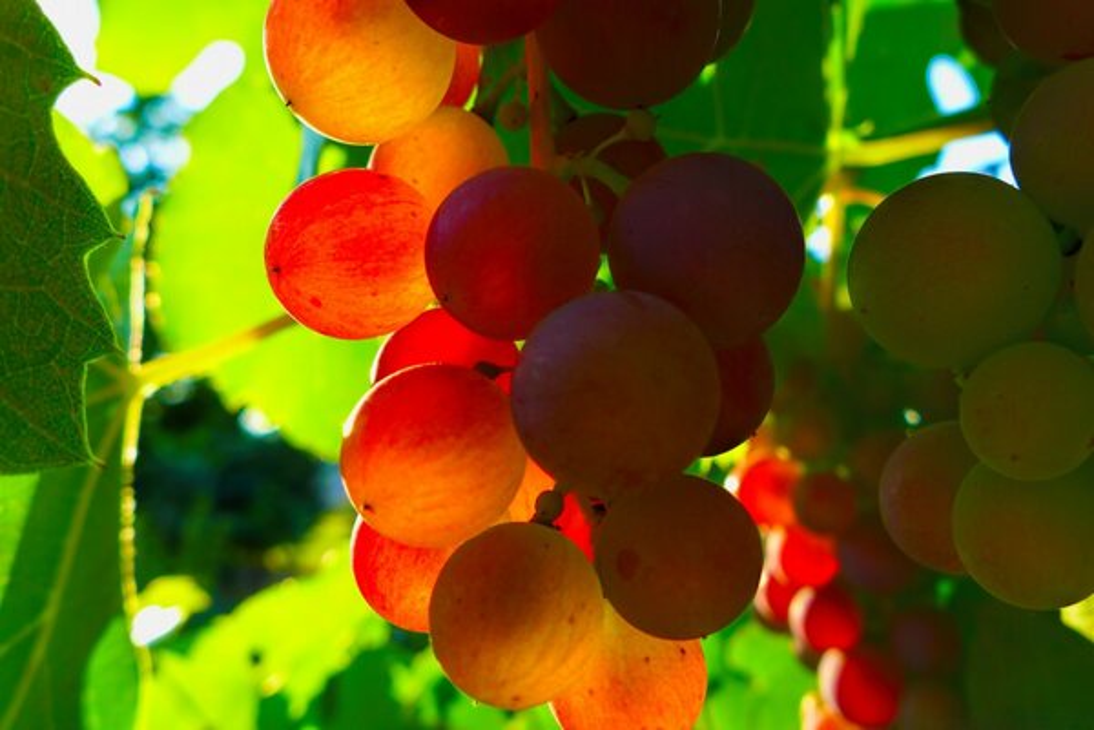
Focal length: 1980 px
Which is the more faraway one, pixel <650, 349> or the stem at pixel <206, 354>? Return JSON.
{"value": "stem at pixel <206, 354>"}
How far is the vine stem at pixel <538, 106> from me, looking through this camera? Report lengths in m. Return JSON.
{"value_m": 0.183}
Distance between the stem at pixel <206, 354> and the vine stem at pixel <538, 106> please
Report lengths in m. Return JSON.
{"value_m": 0.104}
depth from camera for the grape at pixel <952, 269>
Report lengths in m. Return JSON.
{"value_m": 0.167}
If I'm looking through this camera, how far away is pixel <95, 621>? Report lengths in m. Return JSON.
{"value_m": 0.265}
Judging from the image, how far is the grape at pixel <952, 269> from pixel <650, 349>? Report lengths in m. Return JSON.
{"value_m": 0.030}
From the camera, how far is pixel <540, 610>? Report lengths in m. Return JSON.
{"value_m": 0.164}
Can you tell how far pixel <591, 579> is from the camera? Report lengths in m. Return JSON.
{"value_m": 0.171}
